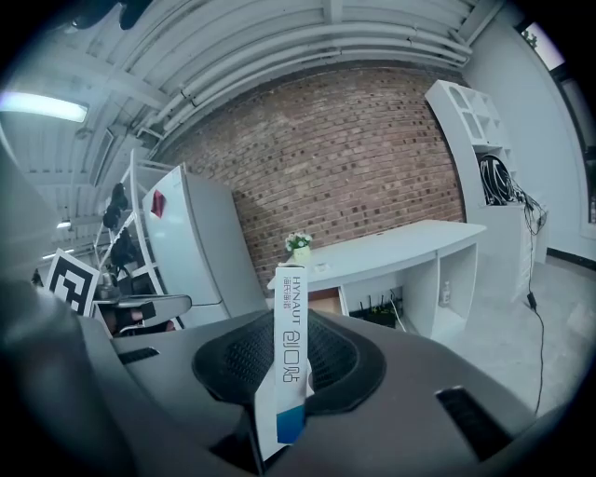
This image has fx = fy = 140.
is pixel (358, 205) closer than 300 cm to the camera yes
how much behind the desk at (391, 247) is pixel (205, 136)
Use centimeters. ~49.0 cm
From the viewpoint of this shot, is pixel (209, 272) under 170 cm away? yes
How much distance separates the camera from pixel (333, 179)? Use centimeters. ~106.0 cm
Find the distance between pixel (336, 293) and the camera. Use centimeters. ~73.3 cm
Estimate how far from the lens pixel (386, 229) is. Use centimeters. ~105.7 cm
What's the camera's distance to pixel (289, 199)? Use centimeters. ~114.4 cm
